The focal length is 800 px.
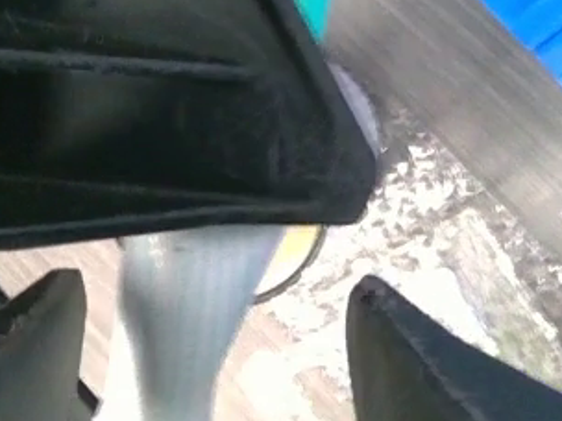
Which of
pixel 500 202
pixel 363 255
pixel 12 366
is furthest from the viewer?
pixel 363 255

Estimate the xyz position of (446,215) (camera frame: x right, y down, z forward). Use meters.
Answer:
(0.072, 0.002, 0.356)

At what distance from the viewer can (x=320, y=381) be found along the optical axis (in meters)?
0.40

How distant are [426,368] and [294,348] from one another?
0.31 metres

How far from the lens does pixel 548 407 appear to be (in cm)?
8.4

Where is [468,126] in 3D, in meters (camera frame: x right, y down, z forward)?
(0.079, -0.036, 0.344)

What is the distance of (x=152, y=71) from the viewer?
10.3 cm

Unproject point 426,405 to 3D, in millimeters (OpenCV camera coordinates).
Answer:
(16, 22, 92)

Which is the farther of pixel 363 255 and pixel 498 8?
pixel 363 255

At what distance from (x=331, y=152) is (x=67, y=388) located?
5.9 cm

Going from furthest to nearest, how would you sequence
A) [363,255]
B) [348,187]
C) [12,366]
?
[363,255] → [348,187] → [12,366]

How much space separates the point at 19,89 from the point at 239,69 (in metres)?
0.03

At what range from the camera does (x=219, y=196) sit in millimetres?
117

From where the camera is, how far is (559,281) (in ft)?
1.14

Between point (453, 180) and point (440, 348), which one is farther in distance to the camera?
point (453, 180)

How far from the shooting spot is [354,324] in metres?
0.14

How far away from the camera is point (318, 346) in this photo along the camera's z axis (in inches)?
15.47

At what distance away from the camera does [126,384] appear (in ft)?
0.45

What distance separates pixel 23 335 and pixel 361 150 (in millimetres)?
58

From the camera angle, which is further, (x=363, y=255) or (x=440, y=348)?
(x=363, y=255)

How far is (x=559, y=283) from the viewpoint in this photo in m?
0.35

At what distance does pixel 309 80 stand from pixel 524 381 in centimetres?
5.0
